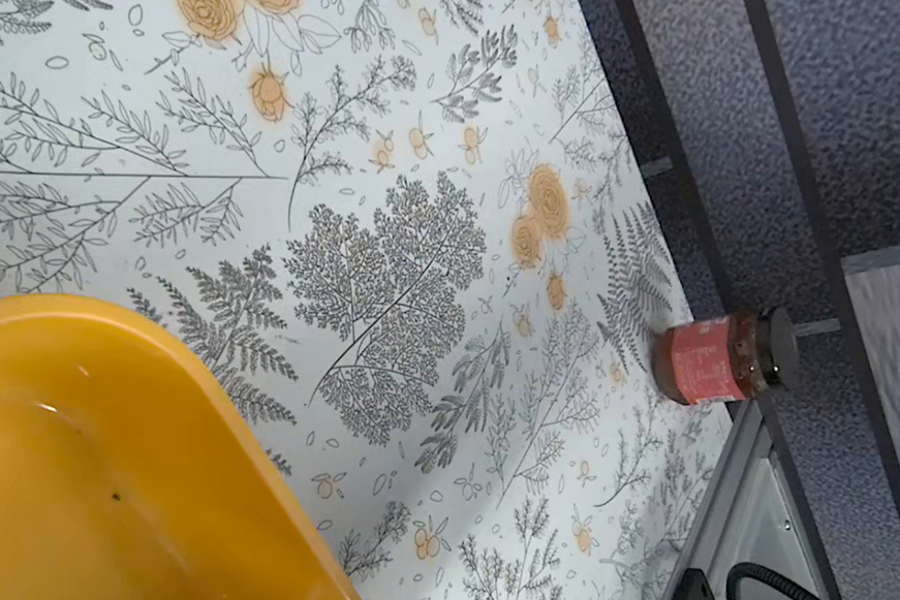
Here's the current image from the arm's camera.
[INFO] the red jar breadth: 5.4 cm.
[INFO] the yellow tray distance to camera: 21.2 cm.
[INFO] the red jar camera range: 48.1 cm.
